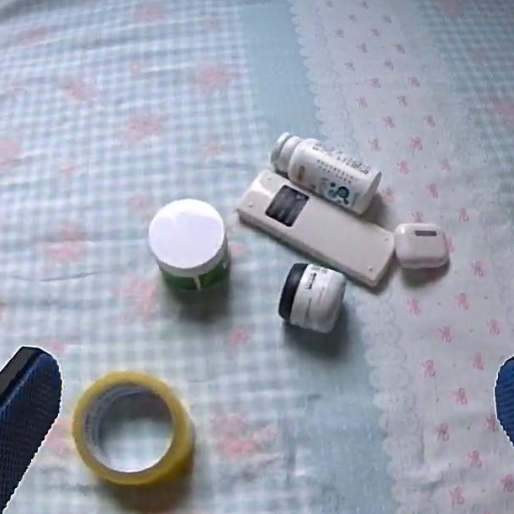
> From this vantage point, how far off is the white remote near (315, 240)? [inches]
~19.3 inches.
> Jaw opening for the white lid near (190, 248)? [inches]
~2.7 inches.
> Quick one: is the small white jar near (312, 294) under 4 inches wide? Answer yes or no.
Yes.
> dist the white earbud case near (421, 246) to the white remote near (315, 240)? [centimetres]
~10.2 centimetres.
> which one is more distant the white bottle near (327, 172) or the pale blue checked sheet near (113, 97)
The pale blue checked sheet.
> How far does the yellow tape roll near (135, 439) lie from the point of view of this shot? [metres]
~0.404 metres.
